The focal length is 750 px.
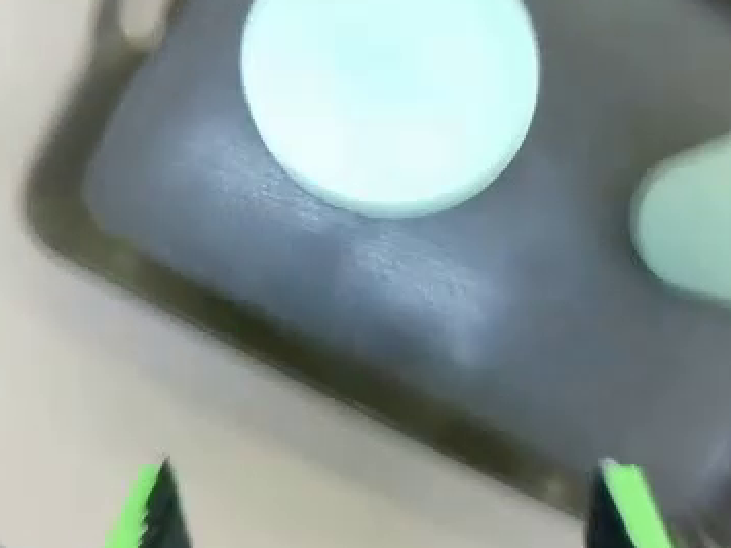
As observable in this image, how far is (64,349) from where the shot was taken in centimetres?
33.7

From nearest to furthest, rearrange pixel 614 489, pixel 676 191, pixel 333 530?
pixel 614 489 → pixel 676 191 → pixel 333 530

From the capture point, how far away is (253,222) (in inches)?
13.10

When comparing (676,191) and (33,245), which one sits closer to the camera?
(676,191)

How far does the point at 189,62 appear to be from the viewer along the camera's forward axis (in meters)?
0.331

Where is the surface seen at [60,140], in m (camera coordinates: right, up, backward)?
(-0.137, 0.060, -0.312)

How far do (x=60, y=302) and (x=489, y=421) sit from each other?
212 millimetres

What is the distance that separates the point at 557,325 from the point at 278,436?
0.466 feet

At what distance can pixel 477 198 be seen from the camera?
339mm

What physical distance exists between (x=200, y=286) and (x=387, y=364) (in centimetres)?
9.2

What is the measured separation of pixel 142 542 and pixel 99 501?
0.843 feet

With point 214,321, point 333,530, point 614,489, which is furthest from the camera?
point 333,530

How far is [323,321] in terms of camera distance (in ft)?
1.107

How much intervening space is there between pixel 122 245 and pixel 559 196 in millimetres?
203

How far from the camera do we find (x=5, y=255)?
333 mm

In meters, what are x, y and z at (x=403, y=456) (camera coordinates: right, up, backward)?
(0.018, -0.087, -0.348)

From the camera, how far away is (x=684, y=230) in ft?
0.906

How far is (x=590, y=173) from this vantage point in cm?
34.1

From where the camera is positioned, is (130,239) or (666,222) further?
(130,239)

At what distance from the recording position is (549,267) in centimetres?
34.2

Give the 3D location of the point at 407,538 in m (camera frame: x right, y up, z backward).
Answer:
(0.021, -0.130, -0.350)

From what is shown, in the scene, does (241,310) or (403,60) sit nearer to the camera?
(403,60)

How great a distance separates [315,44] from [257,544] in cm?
23.4
